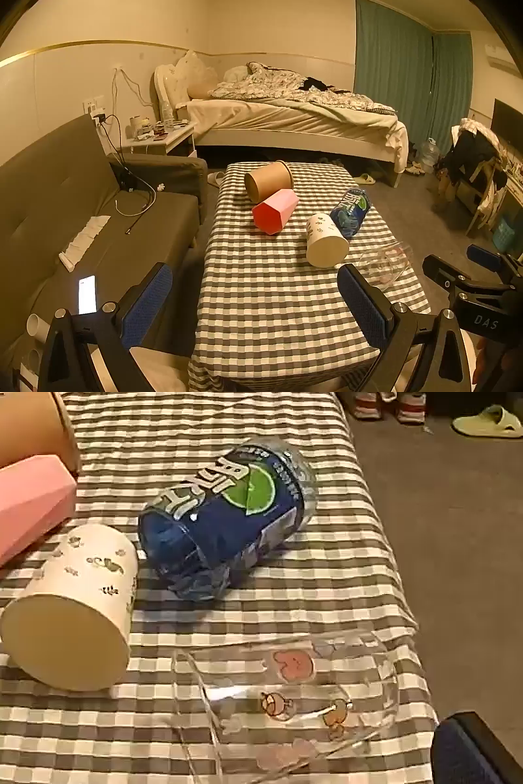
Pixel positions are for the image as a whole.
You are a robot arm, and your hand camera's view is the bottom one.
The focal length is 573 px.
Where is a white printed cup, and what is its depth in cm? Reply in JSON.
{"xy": [73, 605], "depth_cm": 27.7}
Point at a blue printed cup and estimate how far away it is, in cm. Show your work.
Pixel: (230, 517)
Opposite edges: (196, 475), (261, 559)
Size in the image = sqrt((261 - 196)^2 + (559 - 475)^2) = 106 px
True size ≈ 6.6 cm
Distance from the camera = focal length * true size / size in the image = 573 * 6.6 / 106 = 35.7 cm
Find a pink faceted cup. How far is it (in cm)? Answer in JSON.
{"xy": [3, 517], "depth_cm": 36.2}
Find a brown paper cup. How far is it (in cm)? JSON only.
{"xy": [12, 429], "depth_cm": 41.5}
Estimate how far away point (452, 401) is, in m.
1.614
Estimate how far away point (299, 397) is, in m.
0.571
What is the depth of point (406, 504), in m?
1.263
